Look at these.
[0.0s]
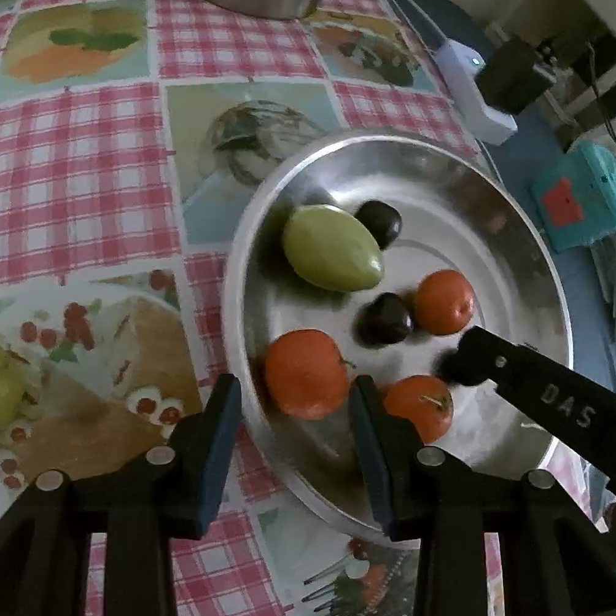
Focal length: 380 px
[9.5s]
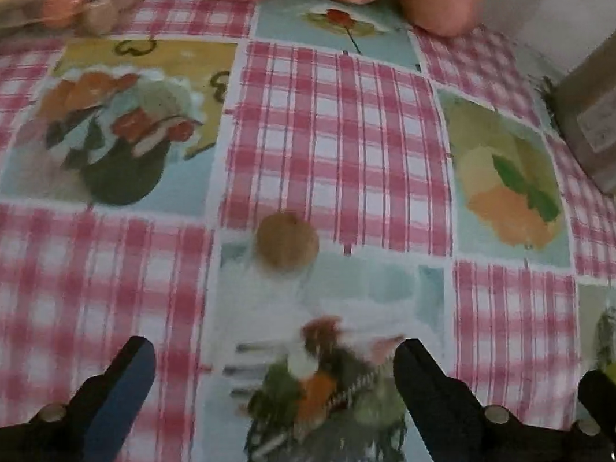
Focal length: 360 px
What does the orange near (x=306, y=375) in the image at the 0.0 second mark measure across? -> 3.4 cm
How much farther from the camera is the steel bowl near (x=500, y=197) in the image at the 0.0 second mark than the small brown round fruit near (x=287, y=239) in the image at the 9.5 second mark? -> 8.9 cm
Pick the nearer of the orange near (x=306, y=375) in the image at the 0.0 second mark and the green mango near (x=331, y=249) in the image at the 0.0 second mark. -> The orange
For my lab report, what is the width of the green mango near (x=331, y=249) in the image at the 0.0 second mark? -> 5.2 cm
